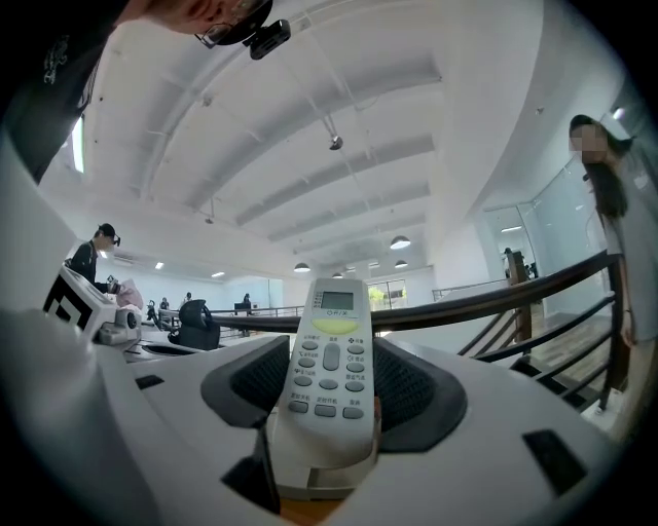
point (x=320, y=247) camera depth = 594.8 cm.
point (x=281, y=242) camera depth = 564.7 cm.
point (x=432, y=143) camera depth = 235.1 cm.
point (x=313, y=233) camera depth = 539.4 cm.
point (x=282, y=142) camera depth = 205.1 cm.
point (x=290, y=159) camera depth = 268.6 cm.
